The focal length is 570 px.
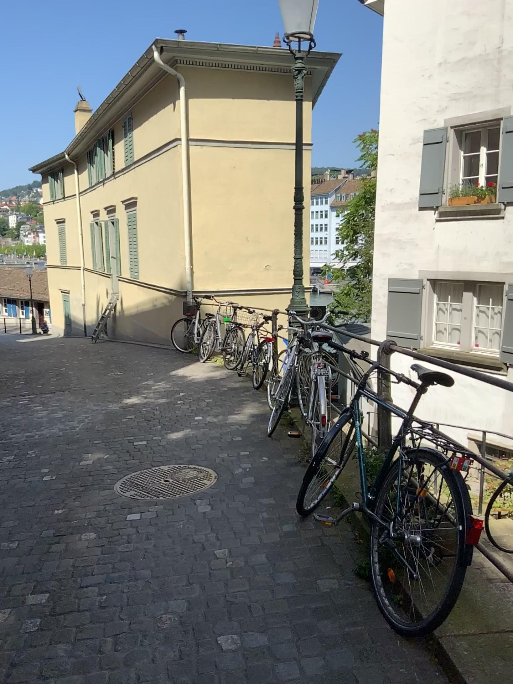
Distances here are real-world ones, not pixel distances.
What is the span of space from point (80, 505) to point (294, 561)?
5.13 feet

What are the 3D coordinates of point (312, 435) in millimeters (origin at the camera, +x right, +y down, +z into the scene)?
(421, 731, 4371)

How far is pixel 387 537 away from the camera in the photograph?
248 cm

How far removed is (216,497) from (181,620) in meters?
1.30

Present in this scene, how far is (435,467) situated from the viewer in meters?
2.27

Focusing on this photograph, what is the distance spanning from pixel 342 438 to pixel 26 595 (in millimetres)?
1861

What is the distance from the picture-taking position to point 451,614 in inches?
87.4

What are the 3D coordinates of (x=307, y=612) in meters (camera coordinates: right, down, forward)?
(0.21, 1.13, 2.36)

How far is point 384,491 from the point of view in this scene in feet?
8.44

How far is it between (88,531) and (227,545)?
2.76 feet

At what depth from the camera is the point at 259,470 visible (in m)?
4.16

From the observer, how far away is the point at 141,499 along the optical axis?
12.0ft

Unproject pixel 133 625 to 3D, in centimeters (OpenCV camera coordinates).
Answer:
(-51, 116, 233)

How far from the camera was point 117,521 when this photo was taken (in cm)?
335

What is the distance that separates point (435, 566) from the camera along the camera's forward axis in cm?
254

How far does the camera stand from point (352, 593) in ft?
8.15
